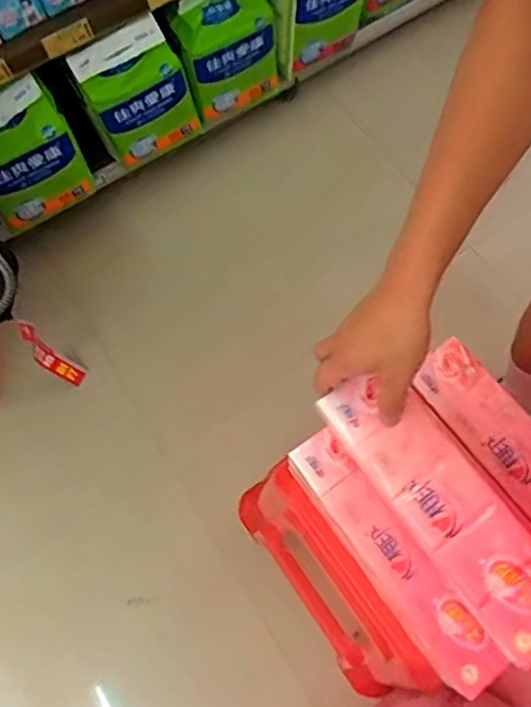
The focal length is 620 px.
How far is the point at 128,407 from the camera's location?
4.381 feet

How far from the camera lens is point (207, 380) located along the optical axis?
4.616 feet

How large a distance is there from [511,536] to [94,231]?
103.0 centimetres

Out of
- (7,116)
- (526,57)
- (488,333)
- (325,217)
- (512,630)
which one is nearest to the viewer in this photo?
(526,57)

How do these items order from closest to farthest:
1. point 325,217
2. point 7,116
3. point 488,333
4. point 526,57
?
point 526,57 → point 7,116 → point 488,333 → point 325,217

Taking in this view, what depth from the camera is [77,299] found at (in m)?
1.270

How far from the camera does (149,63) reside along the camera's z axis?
110.2 cm

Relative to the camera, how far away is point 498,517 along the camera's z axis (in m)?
0.532

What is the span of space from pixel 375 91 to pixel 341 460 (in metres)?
1.094

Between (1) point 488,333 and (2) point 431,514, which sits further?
(1) point 488,333

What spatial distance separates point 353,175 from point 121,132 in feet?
1.863

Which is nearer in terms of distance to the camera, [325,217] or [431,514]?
[431,514]

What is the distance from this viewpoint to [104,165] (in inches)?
50.21

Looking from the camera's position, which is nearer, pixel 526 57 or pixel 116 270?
pixel 526 57

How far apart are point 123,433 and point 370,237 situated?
0.729 m

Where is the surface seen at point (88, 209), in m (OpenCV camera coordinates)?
(-0.367, -0.301, 1.273)

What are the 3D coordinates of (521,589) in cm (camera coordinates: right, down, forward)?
(20.3, 18.6, 50.9)

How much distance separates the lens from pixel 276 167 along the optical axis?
4.682ft

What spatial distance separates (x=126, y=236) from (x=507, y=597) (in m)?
1.052

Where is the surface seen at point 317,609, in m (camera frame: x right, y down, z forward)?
(0.079, 0.391, 0.986)

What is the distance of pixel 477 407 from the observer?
649 mm

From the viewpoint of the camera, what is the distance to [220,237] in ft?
4.649

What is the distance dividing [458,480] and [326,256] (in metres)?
1.004
